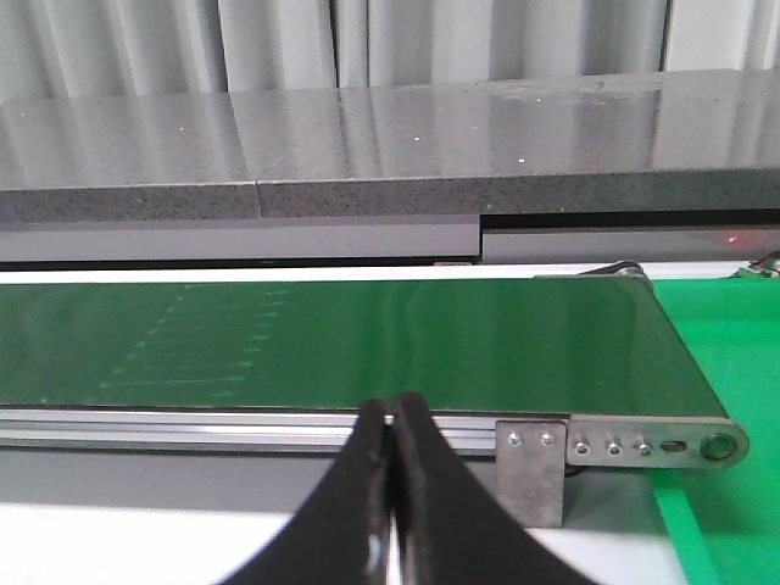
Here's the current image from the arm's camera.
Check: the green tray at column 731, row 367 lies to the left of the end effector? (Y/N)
N

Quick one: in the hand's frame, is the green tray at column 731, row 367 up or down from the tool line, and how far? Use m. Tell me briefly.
Move 0.14 m down.

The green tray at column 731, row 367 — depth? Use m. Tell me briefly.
0.43 m, roughly.

